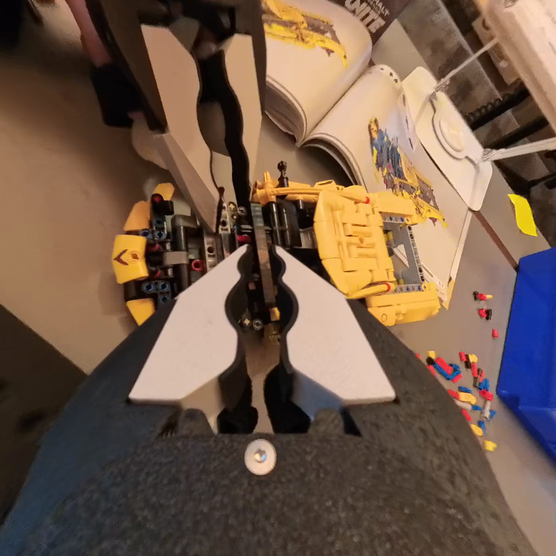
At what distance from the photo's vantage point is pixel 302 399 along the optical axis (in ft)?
0.234

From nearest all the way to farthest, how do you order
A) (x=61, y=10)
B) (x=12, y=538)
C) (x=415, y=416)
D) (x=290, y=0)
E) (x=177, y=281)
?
(x=12, y=538)
(x=415, y=416)
(x=177, y=281)
(x=61, y=10)
(x=290, y=0)

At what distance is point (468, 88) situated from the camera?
2467 mm

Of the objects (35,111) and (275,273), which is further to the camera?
(35,111)

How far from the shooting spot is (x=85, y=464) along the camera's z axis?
5.0 cm

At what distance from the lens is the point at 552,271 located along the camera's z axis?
40.1 centimetres

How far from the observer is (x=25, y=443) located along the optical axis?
0.109m

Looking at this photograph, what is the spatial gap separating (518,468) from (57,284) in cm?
49.4

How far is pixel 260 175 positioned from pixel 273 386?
17.8 cm

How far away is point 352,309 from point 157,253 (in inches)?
4.55

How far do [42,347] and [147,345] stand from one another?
10.0cm

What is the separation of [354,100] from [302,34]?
0.085m

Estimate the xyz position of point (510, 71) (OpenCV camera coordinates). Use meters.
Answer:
(2.259, -2.013, 2.681)

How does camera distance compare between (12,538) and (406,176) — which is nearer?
(12,538)

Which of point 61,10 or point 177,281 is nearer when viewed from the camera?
point 177,281

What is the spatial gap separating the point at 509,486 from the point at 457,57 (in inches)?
135.55

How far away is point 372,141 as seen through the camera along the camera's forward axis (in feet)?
0.922

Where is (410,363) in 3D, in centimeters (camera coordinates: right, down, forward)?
(3.6, 2.3, 7.4)

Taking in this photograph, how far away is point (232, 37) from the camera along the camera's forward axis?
0.143 m

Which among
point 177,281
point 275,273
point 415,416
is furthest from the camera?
point 177,281

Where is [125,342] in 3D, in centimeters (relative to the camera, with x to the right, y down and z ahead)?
(-4.6, 1.9, 7.6)

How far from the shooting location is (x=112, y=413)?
0.059 m

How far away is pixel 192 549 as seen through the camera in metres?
0.039
